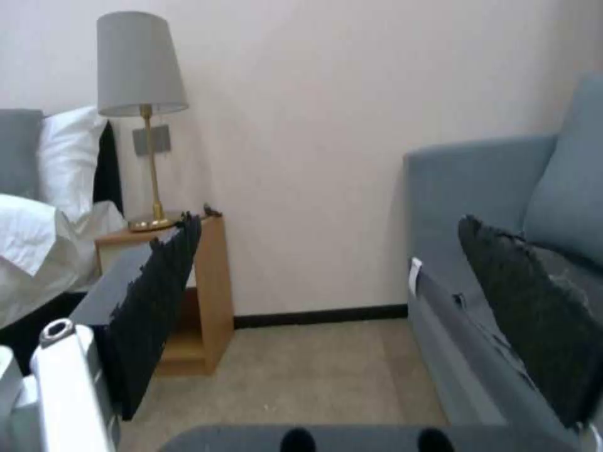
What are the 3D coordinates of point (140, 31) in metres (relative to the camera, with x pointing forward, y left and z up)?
(1.064, 0.566, 0.516)

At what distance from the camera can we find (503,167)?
44.05 inches

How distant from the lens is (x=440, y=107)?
128.1 cm

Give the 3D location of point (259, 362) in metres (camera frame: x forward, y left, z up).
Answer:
(1.220, 0.171, -0.408)

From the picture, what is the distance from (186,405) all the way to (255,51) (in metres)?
1.084

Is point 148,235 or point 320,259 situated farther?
point 320,259

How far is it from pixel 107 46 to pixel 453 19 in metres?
1.315

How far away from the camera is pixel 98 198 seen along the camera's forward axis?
4.464ft

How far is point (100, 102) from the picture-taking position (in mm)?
1105

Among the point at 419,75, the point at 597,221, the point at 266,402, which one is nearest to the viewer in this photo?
the point at 597,221

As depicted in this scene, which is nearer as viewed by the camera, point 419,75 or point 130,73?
point 130,73

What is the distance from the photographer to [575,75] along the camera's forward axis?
1212mm

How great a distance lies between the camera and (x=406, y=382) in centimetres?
103.3

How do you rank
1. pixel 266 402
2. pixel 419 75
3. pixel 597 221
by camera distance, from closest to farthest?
pixel 597 221 < pixel 266 402 < pixel 419 75

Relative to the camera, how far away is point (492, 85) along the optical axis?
124.8 centimetres

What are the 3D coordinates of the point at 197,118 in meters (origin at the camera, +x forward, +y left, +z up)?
(1.391, 0.476, 0.370)

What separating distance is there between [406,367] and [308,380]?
35.5cm

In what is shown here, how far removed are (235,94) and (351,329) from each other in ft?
3.097

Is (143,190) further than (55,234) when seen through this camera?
Yes

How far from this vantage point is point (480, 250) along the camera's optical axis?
10.0 cm

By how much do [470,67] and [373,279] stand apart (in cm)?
78.3

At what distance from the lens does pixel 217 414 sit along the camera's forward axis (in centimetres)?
98.9

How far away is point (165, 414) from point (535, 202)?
135.8 cm
